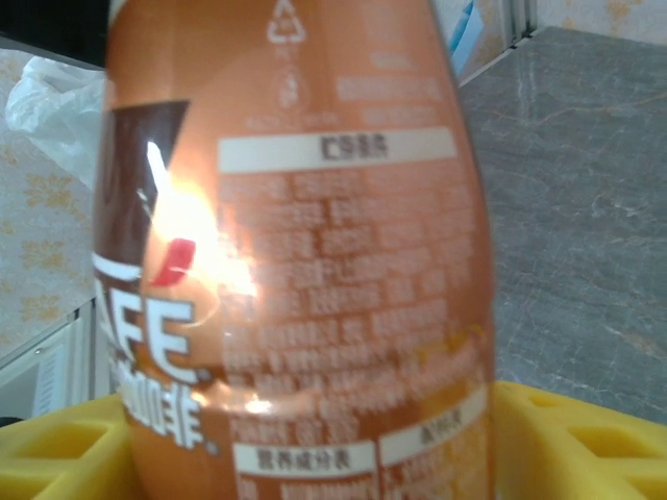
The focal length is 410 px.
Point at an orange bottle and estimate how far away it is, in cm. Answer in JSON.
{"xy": [293, 263], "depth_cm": 5.5}
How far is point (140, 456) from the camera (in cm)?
6.3
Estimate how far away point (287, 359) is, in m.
0.06
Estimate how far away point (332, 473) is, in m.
0.06
